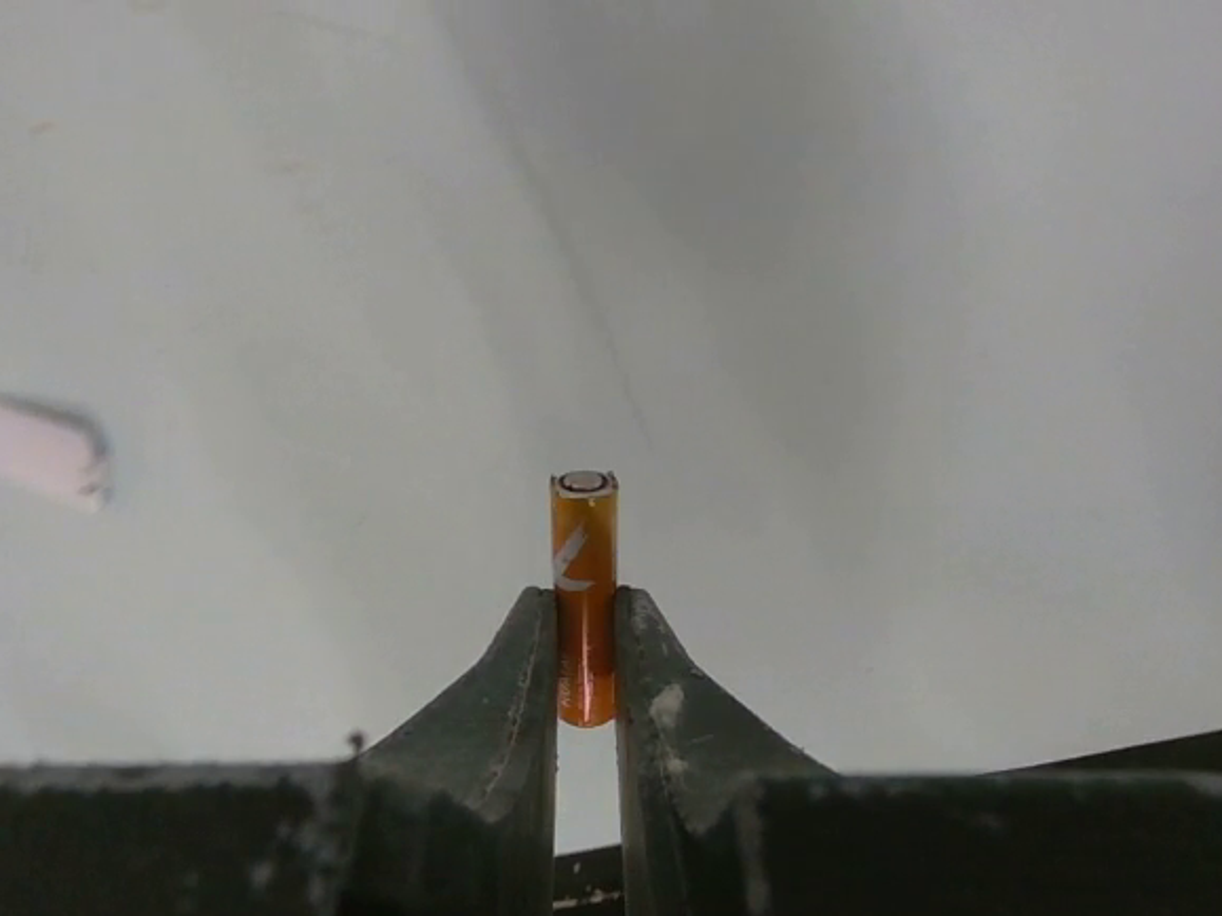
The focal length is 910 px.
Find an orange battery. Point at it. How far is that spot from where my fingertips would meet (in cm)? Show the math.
Where the fingertips would meet: pixel (590, 615), depth ≈ 14.9 cm
Orange battery: pixel (583, 490), depth ≈ 13.5 cm
Forward = object depth − fingertip depth = 13.5 − 14.9 = -1.4 cm
Right of the fingertips ≈ -0.1 cm
Down from the fingertips ≈ -2.0 cm
Total distance = √(forward² + right² + down²) = √((-1.4)² + (-0.1)² + (-2.0)²) = 2.4 cm
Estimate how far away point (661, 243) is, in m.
0.19
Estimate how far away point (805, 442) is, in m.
0.19
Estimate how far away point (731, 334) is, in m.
0.19
